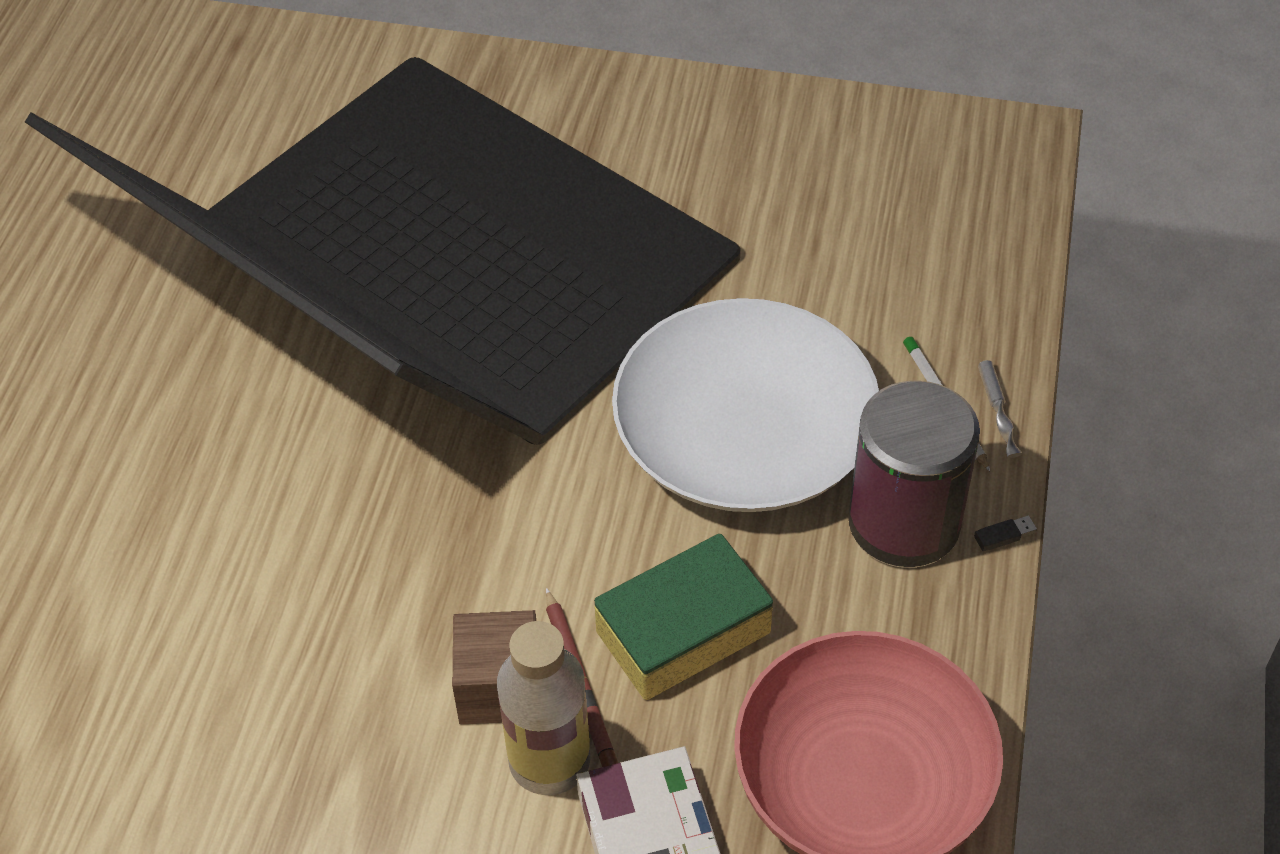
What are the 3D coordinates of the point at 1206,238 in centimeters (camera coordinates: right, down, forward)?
(73.1, -24.3, 247.9)

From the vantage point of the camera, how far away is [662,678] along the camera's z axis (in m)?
1.184

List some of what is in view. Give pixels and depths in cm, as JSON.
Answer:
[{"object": "USB stick", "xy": [1004, 533], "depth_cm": 125.8}, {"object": "bowl", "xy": [868, 747], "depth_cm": 116.9}]

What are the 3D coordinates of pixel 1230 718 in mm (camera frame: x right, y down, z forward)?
(631, 312, 2053)

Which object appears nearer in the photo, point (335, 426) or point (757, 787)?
point (757, 787)

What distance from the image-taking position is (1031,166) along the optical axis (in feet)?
4.840

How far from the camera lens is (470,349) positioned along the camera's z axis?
135.5cm

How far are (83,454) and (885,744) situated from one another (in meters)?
0.580

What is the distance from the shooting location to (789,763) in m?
1.160

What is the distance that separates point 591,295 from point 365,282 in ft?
0.542

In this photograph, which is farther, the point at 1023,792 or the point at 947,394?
the point at 1023,792

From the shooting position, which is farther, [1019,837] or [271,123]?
[1019,837]

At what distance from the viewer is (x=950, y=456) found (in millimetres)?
1170

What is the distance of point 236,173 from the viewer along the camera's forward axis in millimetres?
1485

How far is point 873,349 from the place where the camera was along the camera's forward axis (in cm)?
136.6

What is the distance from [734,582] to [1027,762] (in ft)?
3.051

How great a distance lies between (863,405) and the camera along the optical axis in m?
1.299

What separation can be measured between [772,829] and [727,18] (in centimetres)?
185.4
